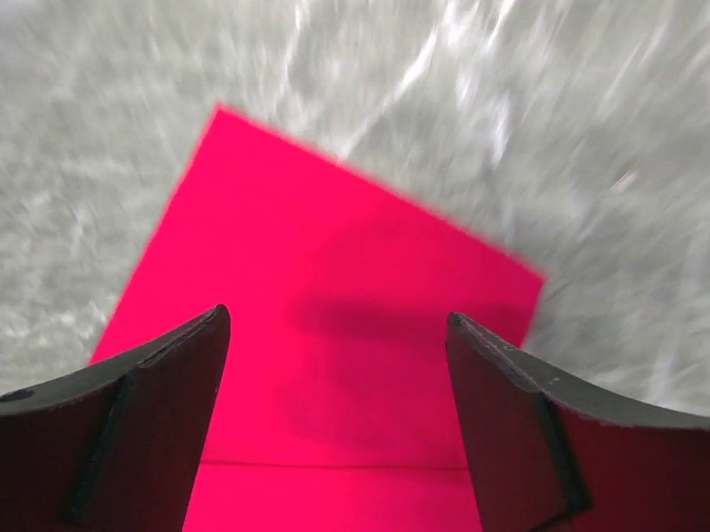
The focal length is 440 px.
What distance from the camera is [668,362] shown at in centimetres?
19.5

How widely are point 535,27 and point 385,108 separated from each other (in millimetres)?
79

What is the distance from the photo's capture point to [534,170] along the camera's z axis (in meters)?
0.203

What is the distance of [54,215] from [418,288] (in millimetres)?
200

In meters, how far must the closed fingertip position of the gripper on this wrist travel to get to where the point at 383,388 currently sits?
0.076

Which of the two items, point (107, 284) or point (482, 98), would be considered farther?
point (107, 284)

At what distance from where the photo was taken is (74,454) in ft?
0.227

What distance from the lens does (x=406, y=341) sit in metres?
0.209

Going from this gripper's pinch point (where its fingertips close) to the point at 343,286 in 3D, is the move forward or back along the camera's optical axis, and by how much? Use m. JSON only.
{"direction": "forward", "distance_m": 0.064}

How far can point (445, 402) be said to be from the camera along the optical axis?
20.6 cm

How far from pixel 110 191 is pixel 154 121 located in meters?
0.044

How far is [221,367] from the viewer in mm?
144

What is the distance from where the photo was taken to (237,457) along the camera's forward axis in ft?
0.719

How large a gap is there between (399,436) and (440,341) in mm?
50

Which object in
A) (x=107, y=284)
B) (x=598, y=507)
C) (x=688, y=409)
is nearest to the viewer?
(x=598, y=507)

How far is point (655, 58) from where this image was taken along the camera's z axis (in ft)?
0.645

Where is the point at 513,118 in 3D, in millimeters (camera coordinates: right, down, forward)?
(76, -71, 205)

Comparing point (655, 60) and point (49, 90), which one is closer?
point (655, 60)

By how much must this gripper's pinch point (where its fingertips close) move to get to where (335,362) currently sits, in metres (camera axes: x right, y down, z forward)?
(-0.003, 0.029, 0.064)

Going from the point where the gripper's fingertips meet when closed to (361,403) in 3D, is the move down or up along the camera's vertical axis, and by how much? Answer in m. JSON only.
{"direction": "down", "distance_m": 0.048}

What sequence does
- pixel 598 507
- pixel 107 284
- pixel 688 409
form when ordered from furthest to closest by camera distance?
1. pixel 107 284
2. pixel 688 409
3. pixel 598 507

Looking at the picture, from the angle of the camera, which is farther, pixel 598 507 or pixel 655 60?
pixel 655 60

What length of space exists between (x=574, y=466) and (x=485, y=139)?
6.79 inches

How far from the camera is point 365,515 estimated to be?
209mm

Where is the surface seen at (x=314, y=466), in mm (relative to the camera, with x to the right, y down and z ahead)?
(-19, 98, 214)

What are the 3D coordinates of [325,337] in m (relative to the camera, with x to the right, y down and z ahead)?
(-0.014, 0.034, 0.214)

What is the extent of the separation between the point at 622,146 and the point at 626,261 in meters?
0.053
